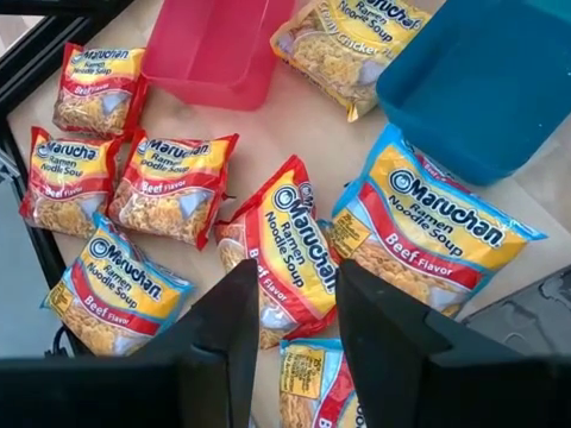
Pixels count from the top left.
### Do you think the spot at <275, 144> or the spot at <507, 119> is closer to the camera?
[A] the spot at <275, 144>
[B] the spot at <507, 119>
B

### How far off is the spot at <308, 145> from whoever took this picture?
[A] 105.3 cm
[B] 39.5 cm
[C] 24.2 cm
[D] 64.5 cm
B

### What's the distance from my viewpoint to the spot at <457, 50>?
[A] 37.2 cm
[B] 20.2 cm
A

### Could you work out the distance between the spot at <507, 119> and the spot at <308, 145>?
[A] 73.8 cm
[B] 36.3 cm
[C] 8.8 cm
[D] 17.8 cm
D

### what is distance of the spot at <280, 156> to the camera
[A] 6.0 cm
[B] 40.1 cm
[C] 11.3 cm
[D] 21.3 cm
B

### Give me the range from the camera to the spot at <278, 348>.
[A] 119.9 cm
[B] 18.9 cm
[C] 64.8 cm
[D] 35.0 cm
D

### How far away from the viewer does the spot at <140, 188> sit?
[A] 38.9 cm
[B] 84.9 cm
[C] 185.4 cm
A

